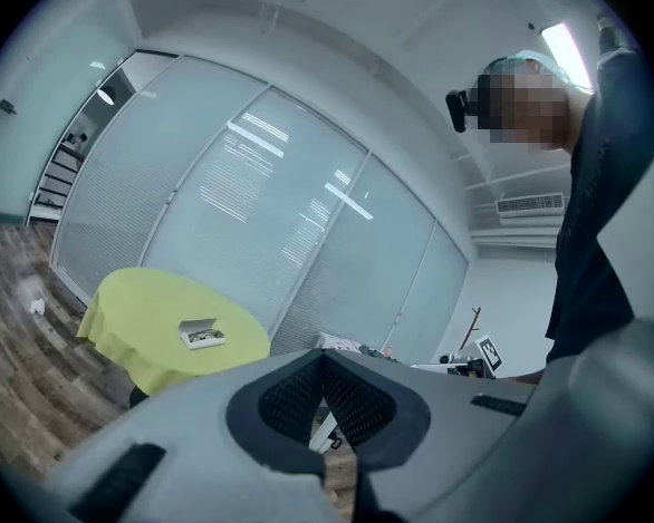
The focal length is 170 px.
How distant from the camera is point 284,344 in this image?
1.18 meters

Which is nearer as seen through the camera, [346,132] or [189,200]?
[189,200]

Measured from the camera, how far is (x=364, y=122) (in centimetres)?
139.6

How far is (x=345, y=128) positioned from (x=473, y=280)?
258.2cm

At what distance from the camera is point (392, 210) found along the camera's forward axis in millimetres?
1512

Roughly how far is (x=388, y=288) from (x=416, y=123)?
2.10 metres

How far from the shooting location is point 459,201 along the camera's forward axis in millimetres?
1989

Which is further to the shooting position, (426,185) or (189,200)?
(426,185)

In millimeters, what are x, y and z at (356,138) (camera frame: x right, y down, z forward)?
(275, -1120, 1341)

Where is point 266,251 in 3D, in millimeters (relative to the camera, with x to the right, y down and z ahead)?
(-422, -71, 1126)

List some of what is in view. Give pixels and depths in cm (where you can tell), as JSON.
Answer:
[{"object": "table", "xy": [142, 307]}, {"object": "case", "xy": [201, 332], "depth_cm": 47.3}]

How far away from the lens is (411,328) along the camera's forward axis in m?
1.65

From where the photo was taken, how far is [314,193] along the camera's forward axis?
4.070 feet

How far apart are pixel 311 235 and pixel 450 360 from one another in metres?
1.12

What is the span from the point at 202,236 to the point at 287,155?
85.8 centimetres

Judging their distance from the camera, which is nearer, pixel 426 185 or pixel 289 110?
pixel 289 110

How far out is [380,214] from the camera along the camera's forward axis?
145.9 cm

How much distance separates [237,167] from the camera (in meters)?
1.03
